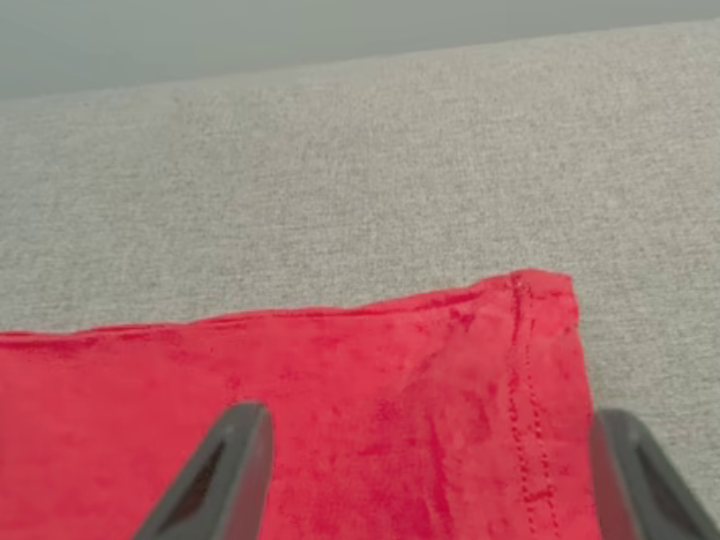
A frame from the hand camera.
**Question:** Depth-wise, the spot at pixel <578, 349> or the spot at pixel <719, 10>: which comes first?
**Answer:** The spot at pixel <578, 349>.

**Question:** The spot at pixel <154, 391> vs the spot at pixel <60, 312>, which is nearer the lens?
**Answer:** The spot at pixel <154, 391>.

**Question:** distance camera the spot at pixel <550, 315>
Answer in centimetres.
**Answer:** 20.7 cm.

